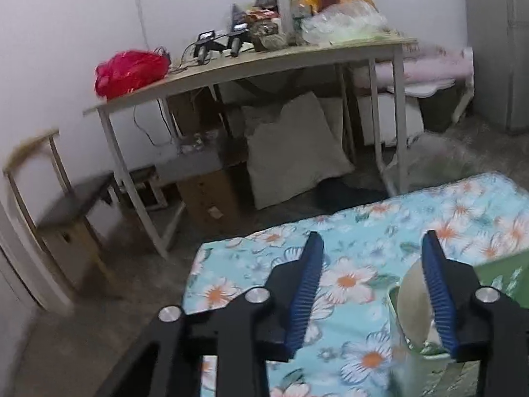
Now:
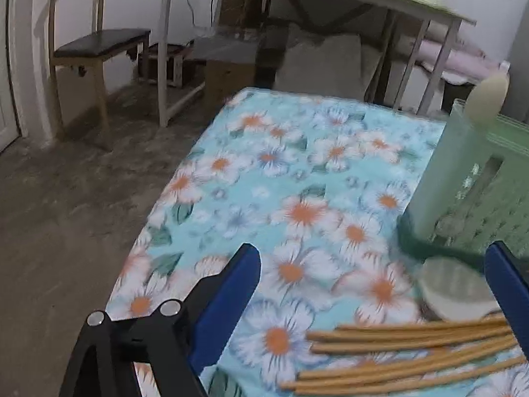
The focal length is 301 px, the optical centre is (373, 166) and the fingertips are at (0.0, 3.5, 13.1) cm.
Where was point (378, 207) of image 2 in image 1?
[362, 373]
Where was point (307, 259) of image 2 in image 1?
out of view
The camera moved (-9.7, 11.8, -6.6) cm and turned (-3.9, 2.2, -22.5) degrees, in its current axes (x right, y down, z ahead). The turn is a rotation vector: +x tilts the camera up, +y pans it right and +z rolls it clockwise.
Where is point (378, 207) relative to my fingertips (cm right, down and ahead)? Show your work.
Match in image 1: (362, 373)
Lens distortion: too large to triangulate
Depth by eye ≈ 31.2 cm
Right of the camera = (x - centre x) · depth / focal length = (378 - 373) · 31.2 / 301 = 0.5 cm
Down from the camera = (y - centre y) · depth / focal length = (207 - 166) · 31.2 / 301 = 4.2 cm
Offset = (right, down, depth) - fingertips = (0.5, 4.2, 31.2) - (0.0, 3.5, 13.1) = (0.5, 0.7, 18.1) cm
Would the fingertips close on that exact spot? no
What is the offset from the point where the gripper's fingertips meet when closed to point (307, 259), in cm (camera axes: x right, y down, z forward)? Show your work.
Match in image 1: out of view, so can't triangulate
Depth by eye ≈ 22.3 cm
Right of the camera ≈ -5.2 cm
Down from the camera ≈ 7.3 cm
Offset = (right, down, depth) - fingertips = (-5.2, 7.3, 22.3) - (0.0, 3.5, 13.1) = (-5.2, 3.8, 9.2) cm
Would the fingertips close on that exact spot? no
